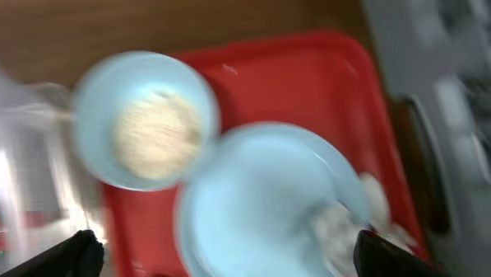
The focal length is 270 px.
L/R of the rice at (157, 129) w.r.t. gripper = left
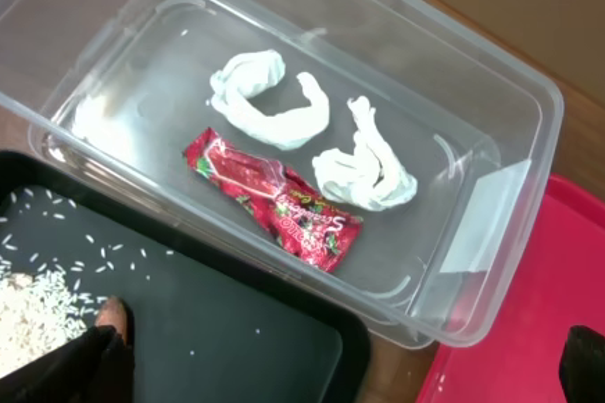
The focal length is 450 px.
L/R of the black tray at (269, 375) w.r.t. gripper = left
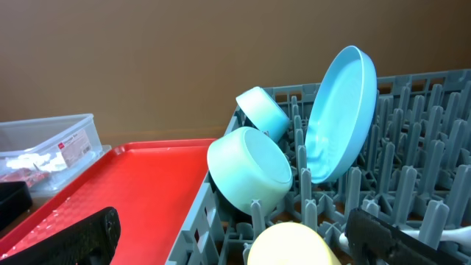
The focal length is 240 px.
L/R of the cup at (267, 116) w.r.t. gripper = right
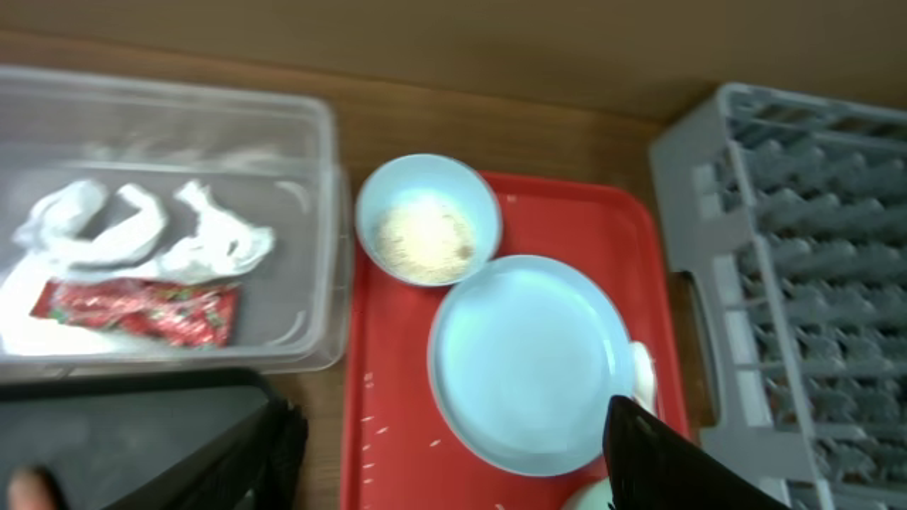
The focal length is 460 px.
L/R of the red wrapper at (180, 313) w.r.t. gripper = left
